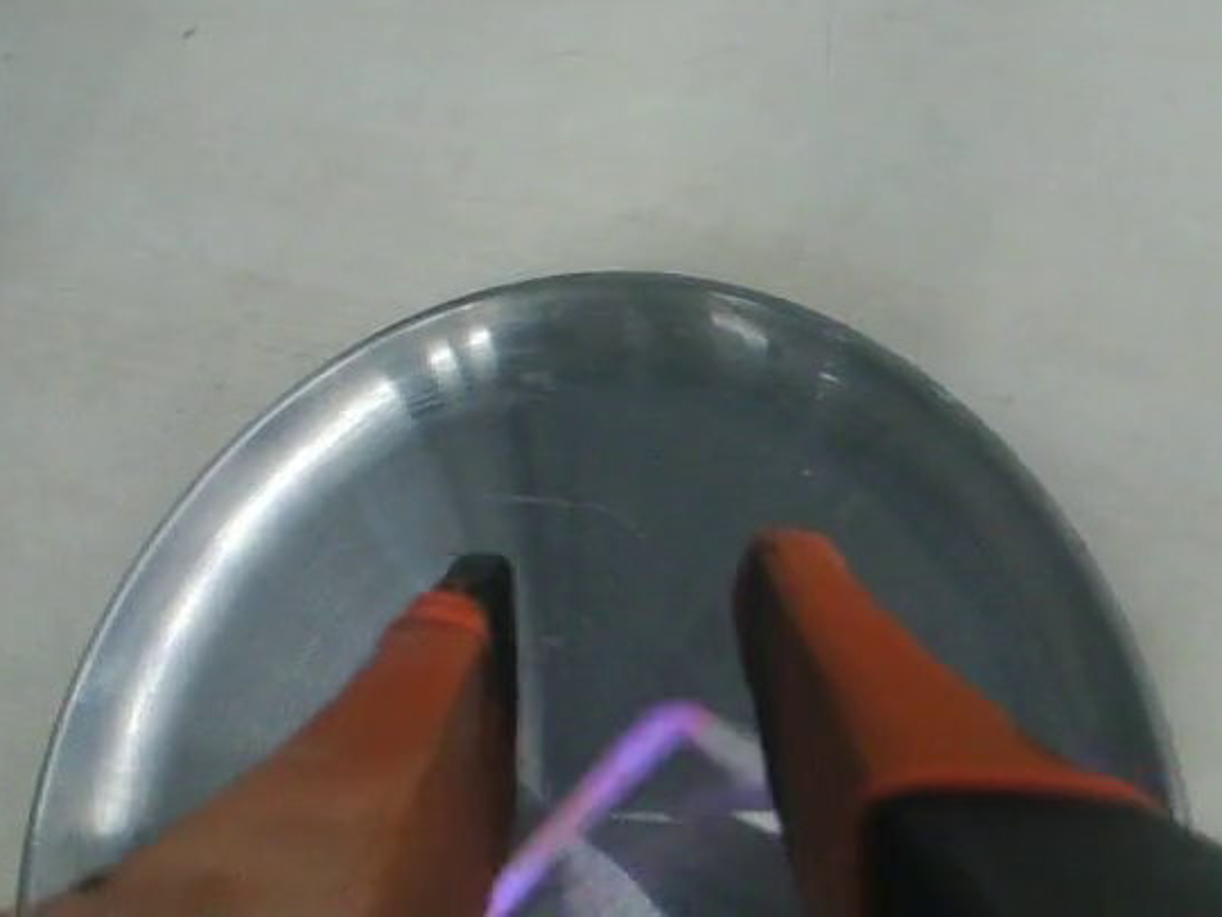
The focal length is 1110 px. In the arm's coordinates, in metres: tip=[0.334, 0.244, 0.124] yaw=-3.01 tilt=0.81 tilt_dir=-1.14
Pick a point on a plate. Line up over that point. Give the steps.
Plate: at (242, 488)
Where the gripper would land: (819, 724)
Error right in the picture ≈ -0.147 m
Error up in the picture ≈ 0.059 m
Picture right, in the arm's axes = (cos(yaw), sin(yaw)) = (cos(-3.01), sin(-3.01)) = (-0.991, -0.131)
Picture up, in the arm's axes = (-sin(yaw), cos(yaw)) = (0.131, -0.991)
Move = error right * picture right + error up * picture up = -0.147 * (-0.991, -0.131) + 0.059 * (0.131, -0.991) = (0.153, -0.039) m
Goal = tip + move = (0.334, 0.244) + (0.153, -0.039) = (0.487, 0.205) m
Length of the move = sqrt(0.153^2 + (-0.039)^2) = 0.158 m
Lined up already (within 0.02 m)? 0.158 >= 0.02, so no
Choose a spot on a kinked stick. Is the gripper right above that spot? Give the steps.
Kinked stick: at (631, 769)
Where the gripper would land: (819, 724)
Error right in the picture ≈ -0.044 m
Error up in the picture ≈ -0.010 m
Picture right, in the arm's axes = (cos(yaw), sin(yaw)) = (cos(-3.01), sin(-3.01)) = (-0.991, -0.131)
Picture up, in the arm's axes = (-sin(yaw), cos(yaw)) = (0.131, -0.991)
Move = error right * picture right + error up * picture up = -0.044 * (-0.991, -0.131) + (-0.010) * (0.131, -0.991) = (0.042, 0.016) m
Goal = tip + move = (0.334, 0.244) + (0.042, 0.016) = (0.376, 0.260) m
Length of the move = sqrt(0.042^2 + 0.016^2) = 0.045 m
Lined up (within 0.02 m)? 0.045 >= 0.02, so no
